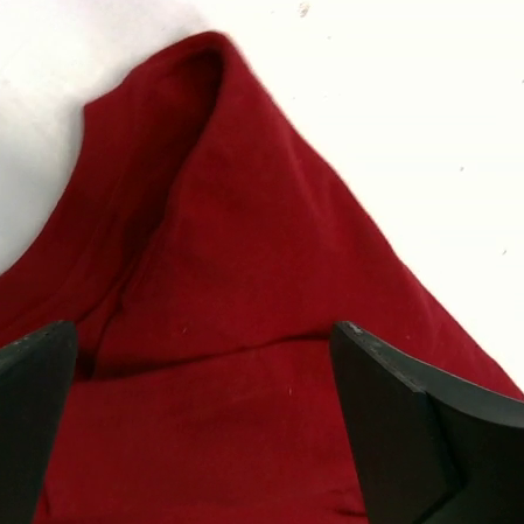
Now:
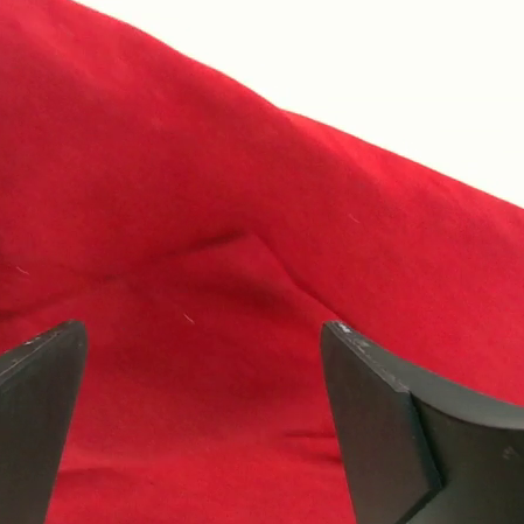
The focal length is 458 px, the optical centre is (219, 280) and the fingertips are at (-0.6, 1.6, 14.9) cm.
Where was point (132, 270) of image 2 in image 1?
[264, 344]
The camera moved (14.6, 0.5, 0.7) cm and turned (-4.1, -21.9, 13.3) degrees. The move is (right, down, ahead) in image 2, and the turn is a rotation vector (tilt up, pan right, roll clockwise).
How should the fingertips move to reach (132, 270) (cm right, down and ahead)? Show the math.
In image 1: (264, 344)
Lens distortion: small
With the camera's turn undone = (264, 344) rotated by (4.1, 21.9, -13.3) degrees = (467, 281)
Parallax in x = 467 - 132 = 335 px
Pixels from centre = 467 - 219 = 248 px
Depth = (focal length × move right - pixels from centre × move ahead) / parallax = (458 × 14.6 - 248 × 0.7) / 335 = (6686.8 - 173.6) / 335 = 6513.2 / 335 = 19.4 cm
Right of the camera = (x - centre x) × depth / focal length = (132 - 219) × 19.4 / 458 = -3.7 cm
Down from the camera = (y - centre y) × depth / focal length = (270 - 280) × 19.4 / 458 = -0.4 cm
Offset = (right, down, depth) - fingertips = (-3.7, -0.4, 19.4) - (-0.6, 1.6, 14.9) = (-3.1, -2.0, 4.5) cm
Between the fingers? no
